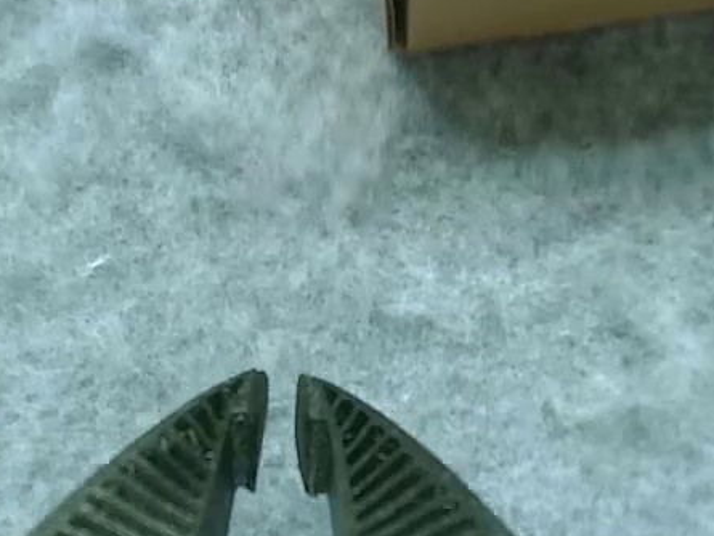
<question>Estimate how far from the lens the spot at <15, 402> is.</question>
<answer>around 14.2 centimetres</answer>
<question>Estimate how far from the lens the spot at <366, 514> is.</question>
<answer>around 9.5 centimetres</answer>
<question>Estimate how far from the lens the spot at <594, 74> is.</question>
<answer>around 14.7 centimetres</answer>
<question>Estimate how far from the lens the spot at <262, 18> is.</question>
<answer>around 15.3 centimetres</answer>
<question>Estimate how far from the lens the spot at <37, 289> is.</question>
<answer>around 14.6 centimetres</answer>
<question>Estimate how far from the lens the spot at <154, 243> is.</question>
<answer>around 14.6 centimetres</answer>
